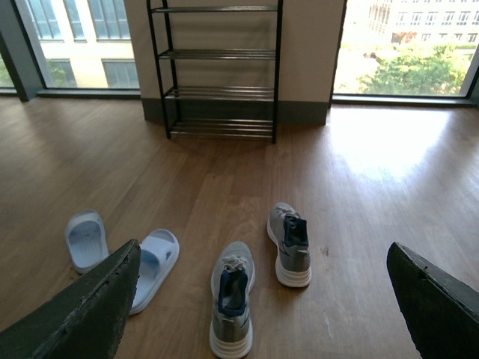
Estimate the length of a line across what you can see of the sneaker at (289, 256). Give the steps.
True size ≈ 21.2 cm
Endpoints: (284, 203), (293, 286)
Apparent size = √((293 − 284)² + (286 − 203)²) = 83 px
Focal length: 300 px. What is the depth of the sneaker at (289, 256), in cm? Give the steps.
Distance from the camera = focal length × true size ÷ apparent size = 300 × 21.2 ÷ 83 = 76.6 cm
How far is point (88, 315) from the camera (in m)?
0.070
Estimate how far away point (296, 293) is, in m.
0.688
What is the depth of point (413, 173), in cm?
112.1
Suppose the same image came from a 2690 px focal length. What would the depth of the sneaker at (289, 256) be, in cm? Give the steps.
Distance from the camera = focal length × true size ÷ apparent size = 2690 × 21.2 ÷ 83 = 687.1 cm
